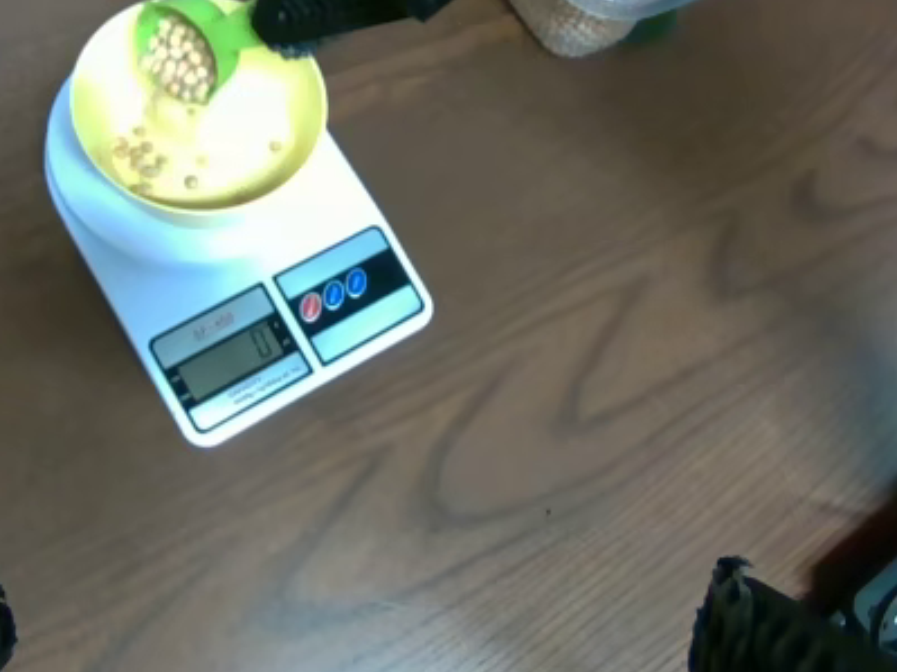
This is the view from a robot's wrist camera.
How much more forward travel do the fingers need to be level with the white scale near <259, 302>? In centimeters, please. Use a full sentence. Looking down the gripper's axis, the fingertips are behind the white scale near <259, 302> by 28.6 cm.
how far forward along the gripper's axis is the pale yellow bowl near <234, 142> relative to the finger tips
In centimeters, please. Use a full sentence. In the gripper's forward direction, the gap from the tips to the pale yellow bowl near <234, 142> measures 32.0 cm.
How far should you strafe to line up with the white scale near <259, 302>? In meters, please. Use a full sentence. The side offset from the fingertips to the white scale near <259, 302> works out to 0.052 m to the left.
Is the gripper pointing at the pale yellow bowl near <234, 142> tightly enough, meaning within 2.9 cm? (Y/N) N
